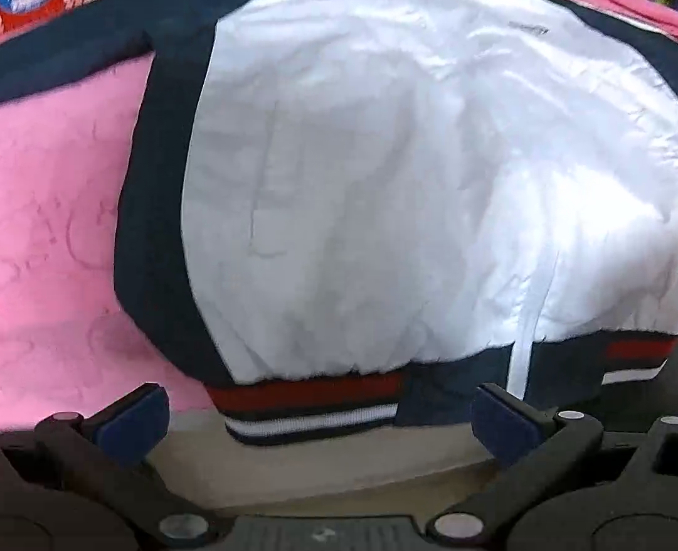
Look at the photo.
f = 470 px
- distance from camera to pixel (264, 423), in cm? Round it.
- roughly 25 centimetres
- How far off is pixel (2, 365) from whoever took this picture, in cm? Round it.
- roughly 23 centimetres
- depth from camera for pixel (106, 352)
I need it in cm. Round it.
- roughly 23 centimetres
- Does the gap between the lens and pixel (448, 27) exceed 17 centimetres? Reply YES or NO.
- YES
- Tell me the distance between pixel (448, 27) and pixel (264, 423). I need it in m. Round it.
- roughly 0.37 metres
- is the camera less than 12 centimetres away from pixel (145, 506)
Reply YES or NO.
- YES
